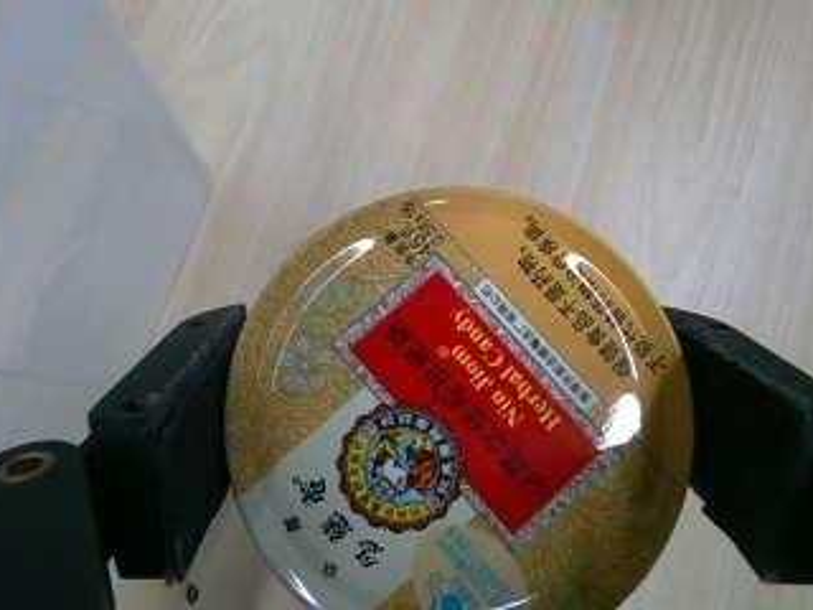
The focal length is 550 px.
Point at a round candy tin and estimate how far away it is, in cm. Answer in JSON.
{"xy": [461, 428], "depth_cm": 7.8}
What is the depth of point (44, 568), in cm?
4.9
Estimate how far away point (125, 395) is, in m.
0.069
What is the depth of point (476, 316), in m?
0.079
